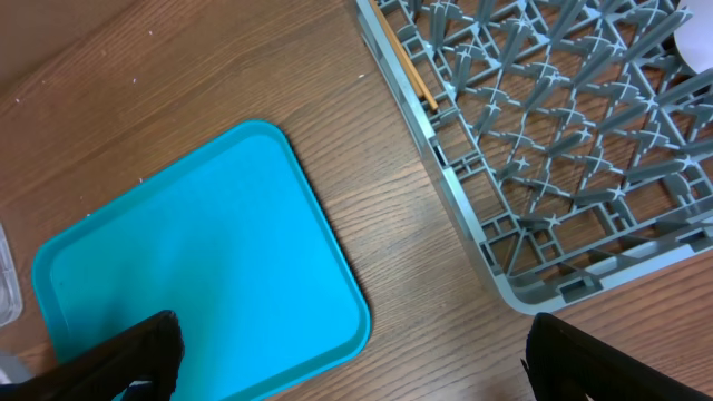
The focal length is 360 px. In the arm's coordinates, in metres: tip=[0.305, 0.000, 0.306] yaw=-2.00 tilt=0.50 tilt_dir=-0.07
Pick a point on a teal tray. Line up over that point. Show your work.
Teal tray: pixel (212, 246)
Spot straight below the gripper: (407, 241)
Offset right in the picture ≈ -0.243 m
Offset up in the picture ≈ -0.012 m
Picture right, in the arm's axes = (cos(yaw), sin(yaw)) = (cos(-2.00), sin(-2.00)) = (-0.416, -0.909)
Picture up, in the arm's axes = (-sin(yaw), cos(yaw)) = (0.909, -0.416)
Move = offset right * picture right + offset up * picture up = -0.243 * (-0.416, -0.909) + (-0.012) * (0.909, -0.416) = (0.090, 0.226) m
Goal = tip + move = (0.305, 0.000) + (0.090, 0.226) = (0.395, 0.226) m
Distance to move = sqrt(0.090^2 + 0.226^2) = 0.243 m
Lined up before the move (within 0.02 m)? 0.243 >= 0.02, so no
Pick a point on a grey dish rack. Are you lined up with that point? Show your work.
Grey dish rack: pixel (627, 154)
Spot straight below the gripper: (407, 241)
Offset right in the picture ≈ 0.219 m
Offset up in the picture ≈ 0.091 m
Picture right, in the arm's axes = (cos(yaw), sin(yaw)) = (cos(-2.00), sin(-2.00)) = (-0.416, -0.909)
Picture up, in the arm's axes = (-sin(yaw), cos(yaw)) = (0.909, -0.416)
Move = offset right * picture right + offset up * picture up = 0.219 * (-0.416, -0.909) + 0.091 * (0.909, -0.416) = (-0.008, -0.237) m
Goal = tip + move = (0.305, 0.000) + (-0.008, -0.237) = (0.297, -0.237) m
Distance to move = sqrt((-0.008)^2 + (-0.237)^2) = 0.237 m
Lined up (within 0.02 m)? 0.237 >= 0.02, so no
